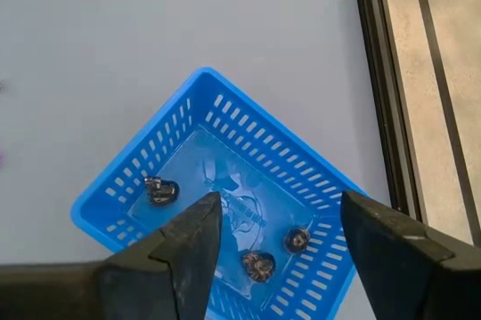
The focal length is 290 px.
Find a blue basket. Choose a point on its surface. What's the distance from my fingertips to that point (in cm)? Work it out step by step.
Where the fingertips would meet: pixel (279, 209), depth: about 10.9 cm
Blue basket: pixel (213, 145), depth: about 22.3 cm
Ahead = object depth - fingertip depth = 22.3 - 10.9 = 11.4 cm
Right of the fingertips: about -4.0 cm
Down from the fingertips: about -3.0 cm
Distance = sqrt(ahead^2 + right^2 + down^2) = sqrt(11.4^2 + (-4.0)^2 + (-3.0)^2) = 12.4 cm
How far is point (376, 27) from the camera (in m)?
0.29
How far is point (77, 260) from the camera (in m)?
0.18
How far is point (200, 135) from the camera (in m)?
0.22
